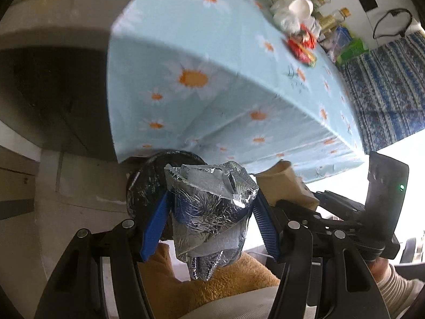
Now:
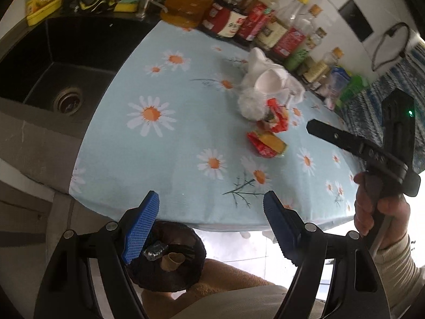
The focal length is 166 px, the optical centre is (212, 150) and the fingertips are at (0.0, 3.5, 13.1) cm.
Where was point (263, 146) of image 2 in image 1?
[300, 52]
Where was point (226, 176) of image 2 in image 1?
[280, 61]
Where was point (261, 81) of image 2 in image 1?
[294, 5]
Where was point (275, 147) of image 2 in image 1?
[309, 56]
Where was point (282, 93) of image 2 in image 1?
[308, 21]
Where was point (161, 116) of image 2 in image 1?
[218, 2]
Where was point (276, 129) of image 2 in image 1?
[307, 43]
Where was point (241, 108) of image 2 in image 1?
[278, 21]
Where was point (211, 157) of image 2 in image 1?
[265, 42]
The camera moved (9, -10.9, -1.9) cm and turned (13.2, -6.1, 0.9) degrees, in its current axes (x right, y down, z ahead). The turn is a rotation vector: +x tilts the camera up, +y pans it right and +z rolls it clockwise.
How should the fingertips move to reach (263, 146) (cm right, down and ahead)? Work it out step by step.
Same point in image 1: (300, 52)
Lens distortion: too large to triangulate
Estimated depth ≈ 24.1 cm
Right of the camera ≈ 7.7 cm
Down from the camera ≈ -0.7 cm
Offset = (right, down, depth) - fingertips = (7.7, -0.7, 24.1) - (0.0, 3.5, 13.1) = (7.7, -4.2, 11.0) cm
Between the fingers? no
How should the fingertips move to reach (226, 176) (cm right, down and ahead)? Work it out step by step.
Same point in image 1: (280, 61)
Lens distortion: too large to triangulate
Estimated depth ≈ 21.2 cm
Right of the camera = (x - centre x) × depth / focal length = (226 - 212) × 21.2 / 166 = 1.8 cm
Down from the camera = (y - centre y) × depth / focal length = (176 - 150) × 21.2 / 166 = 3.3 cm
Offset = (right, down, depth) - fingertips = (1.8, 3.3, 21.2) - (0.0, 3.5, 13.1) = (1.8, -0.2, 8.1) cm
Between the fingers? no
